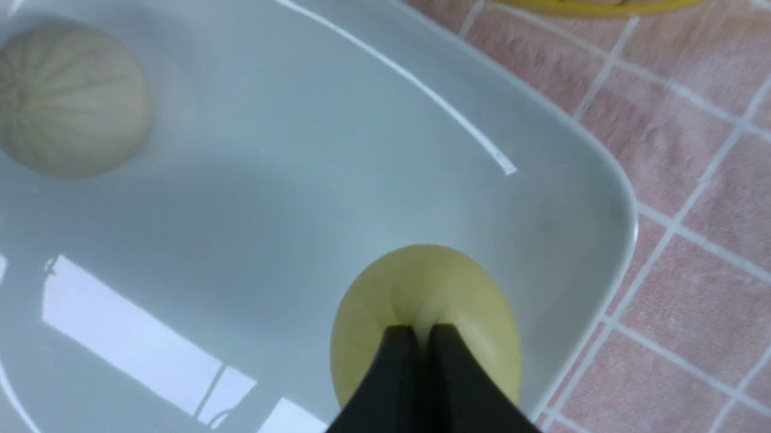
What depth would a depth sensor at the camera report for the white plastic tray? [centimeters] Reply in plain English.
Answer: The white plastic tray sits 21 centimetres from the camera.
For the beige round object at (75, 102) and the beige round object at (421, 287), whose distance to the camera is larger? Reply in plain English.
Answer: Ranking the beige round object at (75, 102) and the beige round object at (421, 287) by depth, the farther comes out as the beige round object at (75, 102).
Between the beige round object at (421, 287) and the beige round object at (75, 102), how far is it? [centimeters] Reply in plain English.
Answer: The actual distance between the beige round object at (75, 102) and the beige round object at (421, 287) is close to 13 centimetres.
